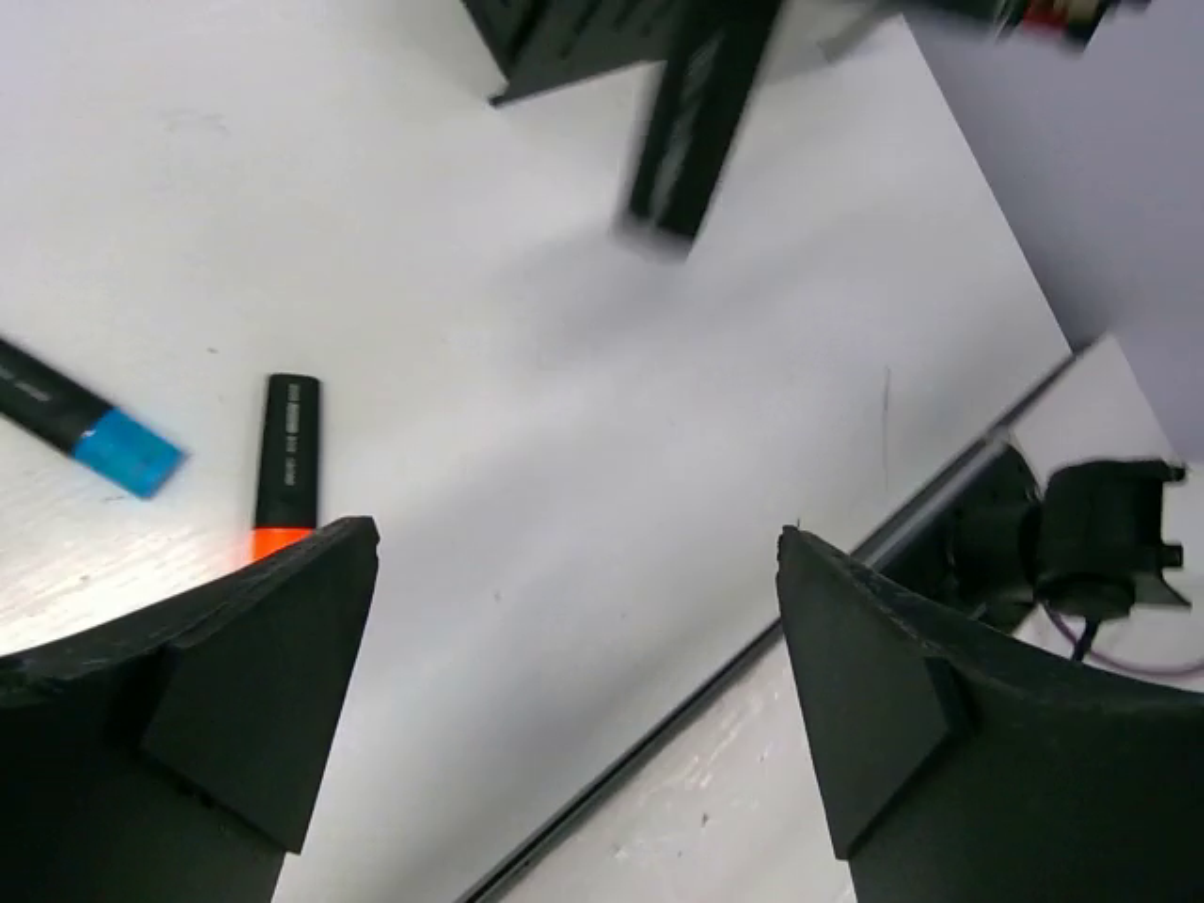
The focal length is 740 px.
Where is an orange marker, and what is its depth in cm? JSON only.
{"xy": [286, 490], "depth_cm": 32.8}
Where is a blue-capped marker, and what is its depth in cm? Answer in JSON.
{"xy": [44, 403], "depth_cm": 29.3}
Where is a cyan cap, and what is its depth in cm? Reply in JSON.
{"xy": [119, 446], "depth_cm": 30.2}
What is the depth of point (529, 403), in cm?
40.3
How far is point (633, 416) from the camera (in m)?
0.430
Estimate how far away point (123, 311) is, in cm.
32.4
